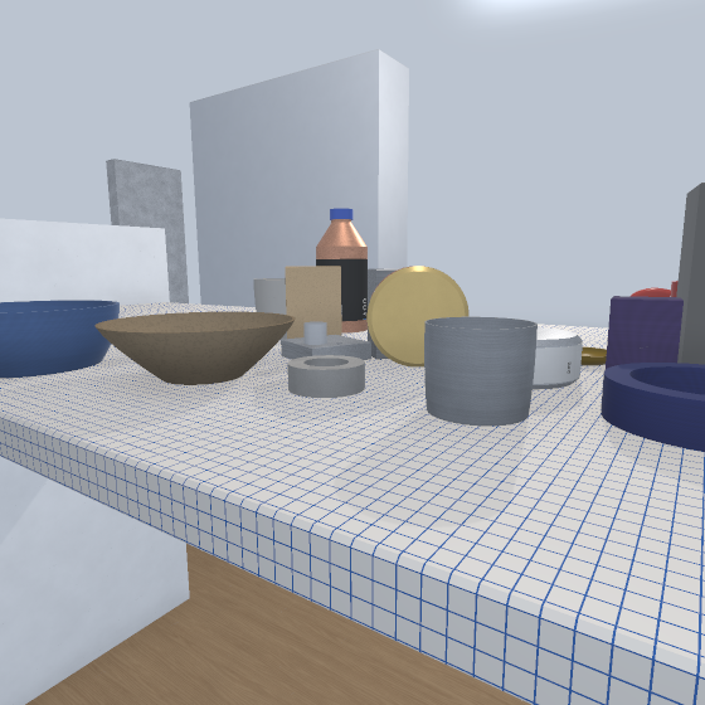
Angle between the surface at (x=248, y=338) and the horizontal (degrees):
53
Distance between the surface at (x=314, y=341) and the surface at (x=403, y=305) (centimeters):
8.8
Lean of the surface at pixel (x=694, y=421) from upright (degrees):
0
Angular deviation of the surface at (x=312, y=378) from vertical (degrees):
0
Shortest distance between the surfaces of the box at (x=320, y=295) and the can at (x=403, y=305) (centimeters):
7.3
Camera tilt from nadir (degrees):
80
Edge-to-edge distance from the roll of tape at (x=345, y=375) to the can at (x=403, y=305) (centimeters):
5.3
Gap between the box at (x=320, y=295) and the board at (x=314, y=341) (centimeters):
0.7
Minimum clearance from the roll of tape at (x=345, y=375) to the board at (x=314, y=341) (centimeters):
5.3
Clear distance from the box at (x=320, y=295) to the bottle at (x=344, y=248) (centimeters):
10.4
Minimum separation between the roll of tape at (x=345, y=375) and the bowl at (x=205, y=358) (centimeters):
2.2
